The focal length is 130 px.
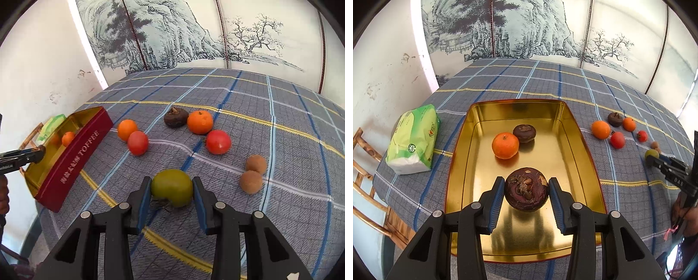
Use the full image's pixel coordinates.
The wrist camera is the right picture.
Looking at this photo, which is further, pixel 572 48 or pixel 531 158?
pixel 572 48

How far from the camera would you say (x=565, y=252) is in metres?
0.123

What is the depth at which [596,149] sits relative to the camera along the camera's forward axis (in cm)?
22.7

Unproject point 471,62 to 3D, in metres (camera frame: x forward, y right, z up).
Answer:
(0.644, -0.336, 0.516)

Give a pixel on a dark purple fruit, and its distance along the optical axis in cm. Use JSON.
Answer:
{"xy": [526, 190], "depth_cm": 10.4}

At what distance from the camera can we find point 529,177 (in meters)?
0.110

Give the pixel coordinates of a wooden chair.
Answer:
[366,172]

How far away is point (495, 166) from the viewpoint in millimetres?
200

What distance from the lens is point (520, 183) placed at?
0.107 m

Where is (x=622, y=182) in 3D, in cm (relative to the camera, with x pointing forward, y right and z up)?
(18.5, 17.2, -6.5)

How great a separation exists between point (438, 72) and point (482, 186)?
963mm

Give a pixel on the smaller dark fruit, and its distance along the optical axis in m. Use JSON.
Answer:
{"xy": [524, 133], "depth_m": 0.212}

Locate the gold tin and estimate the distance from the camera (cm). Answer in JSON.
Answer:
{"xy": [460, 137], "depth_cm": 17.4}

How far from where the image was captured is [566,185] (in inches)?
7.28

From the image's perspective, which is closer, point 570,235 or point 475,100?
point 570,235

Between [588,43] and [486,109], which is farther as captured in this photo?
[588,43]

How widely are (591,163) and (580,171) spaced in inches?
1.53

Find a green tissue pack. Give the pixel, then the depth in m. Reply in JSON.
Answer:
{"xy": [414, 137], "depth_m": 0.165}

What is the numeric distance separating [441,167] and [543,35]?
2.352 feet

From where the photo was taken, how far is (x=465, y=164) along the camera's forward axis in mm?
192

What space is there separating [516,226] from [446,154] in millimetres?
171

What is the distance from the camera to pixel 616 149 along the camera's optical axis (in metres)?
0.228
